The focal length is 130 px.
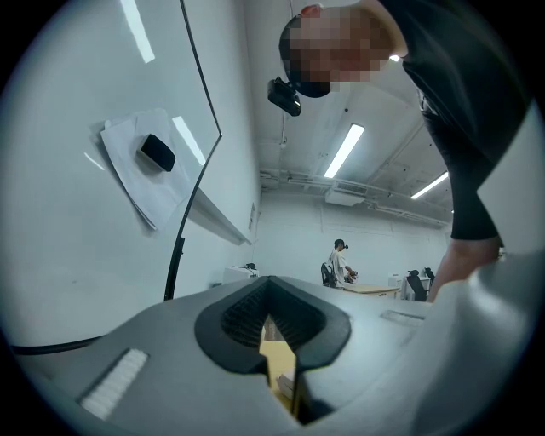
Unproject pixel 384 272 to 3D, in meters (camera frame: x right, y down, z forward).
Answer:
(3.396, 1.672, 2.978)

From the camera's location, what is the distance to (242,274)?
4.248 feet

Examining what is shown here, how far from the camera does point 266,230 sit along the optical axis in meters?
3.412

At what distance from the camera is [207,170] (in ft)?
2.696

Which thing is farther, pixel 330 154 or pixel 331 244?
pixel 331 244

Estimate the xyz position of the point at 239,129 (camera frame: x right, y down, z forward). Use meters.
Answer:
(-0.386, -1.048, 1.330)

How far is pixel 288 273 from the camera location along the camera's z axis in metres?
3.033

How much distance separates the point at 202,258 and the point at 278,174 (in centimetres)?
263.2

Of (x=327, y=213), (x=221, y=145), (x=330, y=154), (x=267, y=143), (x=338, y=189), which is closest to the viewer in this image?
(x=221, y=145)

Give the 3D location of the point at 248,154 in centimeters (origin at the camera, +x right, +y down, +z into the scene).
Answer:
(-37.1, -98.2, 185.4)

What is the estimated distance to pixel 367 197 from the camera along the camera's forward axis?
3.270m

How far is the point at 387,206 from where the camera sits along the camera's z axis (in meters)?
3.225

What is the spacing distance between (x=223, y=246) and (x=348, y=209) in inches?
145.14

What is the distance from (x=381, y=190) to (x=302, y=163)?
239.9 cm

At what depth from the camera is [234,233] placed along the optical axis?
213.0 cm

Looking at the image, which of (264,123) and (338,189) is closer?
(264,123)

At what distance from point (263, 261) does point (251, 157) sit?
7.833ft

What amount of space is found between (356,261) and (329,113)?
11.820ft

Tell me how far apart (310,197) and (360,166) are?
5.389 feet

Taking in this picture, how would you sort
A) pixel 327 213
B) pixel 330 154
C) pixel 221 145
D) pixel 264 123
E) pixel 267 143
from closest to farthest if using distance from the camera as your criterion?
pixel 221 145 < pixel 264 123 < pixel 267 143 < pixel 330 154 < pixel 327 213

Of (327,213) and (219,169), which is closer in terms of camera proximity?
(219,169)

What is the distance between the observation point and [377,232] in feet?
11.105

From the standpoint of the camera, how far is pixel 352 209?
3.642 meters
